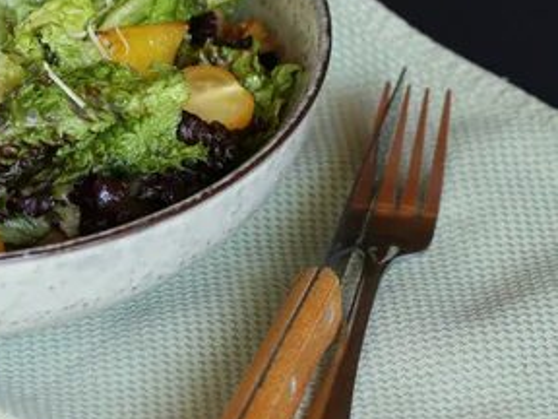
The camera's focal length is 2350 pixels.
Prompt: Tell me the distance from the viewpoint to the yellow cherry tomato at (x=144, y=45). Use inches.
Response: 36.8 in

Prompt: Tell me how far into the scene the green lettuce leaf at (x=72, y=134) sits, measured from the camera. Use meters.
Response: 0.870 m

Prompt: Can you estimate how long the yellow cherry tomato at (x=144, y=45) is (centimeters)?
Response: 3.1 cm

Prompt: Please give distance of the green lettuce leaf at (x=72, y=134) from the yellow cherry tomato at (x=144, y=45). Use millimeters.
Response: 79 mm

